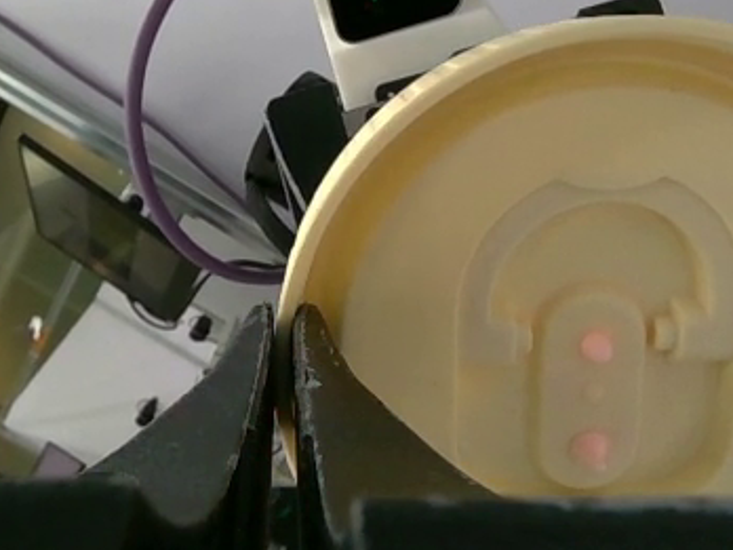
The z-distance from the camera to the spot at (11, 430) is 350.1 cm.
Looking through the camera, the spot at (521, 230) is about 15.7 cm away.
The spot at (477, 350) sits 16.2 cm from the camera.
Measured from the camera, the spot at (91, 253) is 87.5 cm away.
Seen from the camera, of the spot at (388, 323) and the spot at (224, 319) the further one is the spot at (224, 319).
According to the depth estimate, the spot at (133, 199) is 82.6 cm from the camera.
